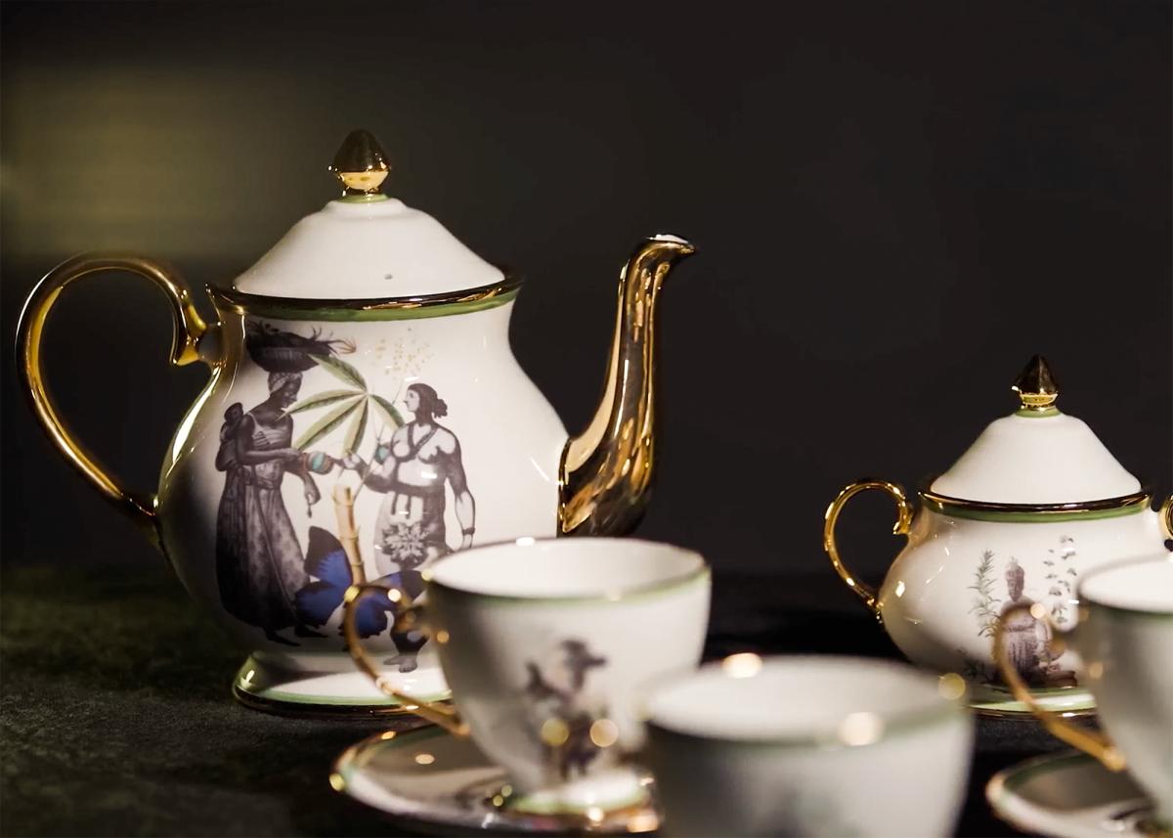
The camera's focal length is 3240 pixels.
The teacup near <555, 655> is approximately 10.1 centimeters in width.
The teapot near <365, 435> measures 22.4 centimeters across.
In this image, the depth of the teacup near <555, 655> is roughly 98.6 centimeters.
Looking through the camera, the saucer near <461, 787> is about 104.5 centimeters away.
